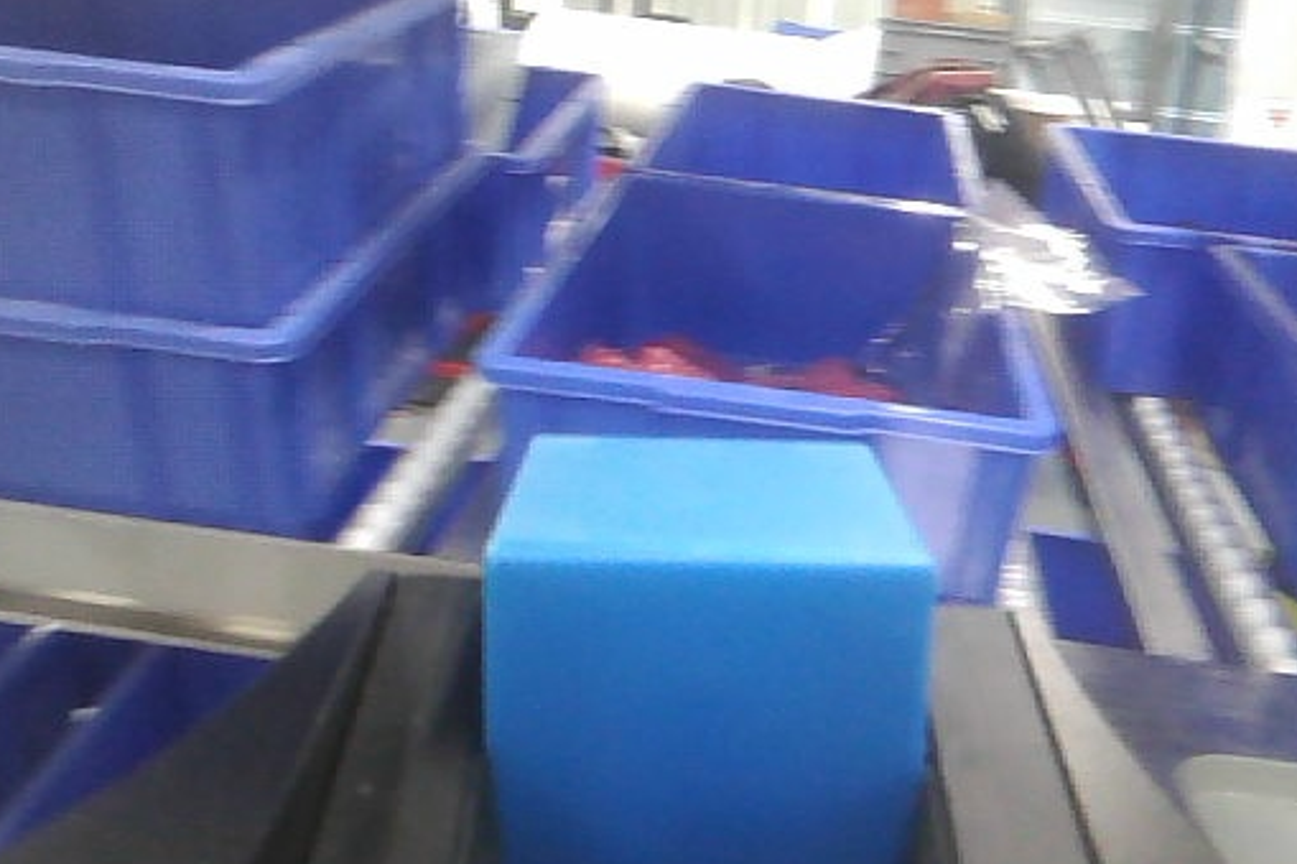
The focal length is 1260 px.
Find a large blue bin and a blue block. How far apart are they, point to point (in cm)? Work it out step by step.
Large blue bin: pixel (768, 273), depth ≈ 123.5 cm
Blue block: pixel (712, 605), depth ≈ 9.5 cm
Difference across the image ≈ 16.9 cm
Depth difference = 123.5 - 9.5 = 114.0 cm
Distance = √(difference across the image² + depth difference²) = √(16.9² + 114.0²) = 115.2 cm
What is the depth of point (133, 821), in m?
0.079
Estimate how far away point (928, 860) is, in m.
0.093
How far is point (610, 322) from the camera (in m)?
1.150
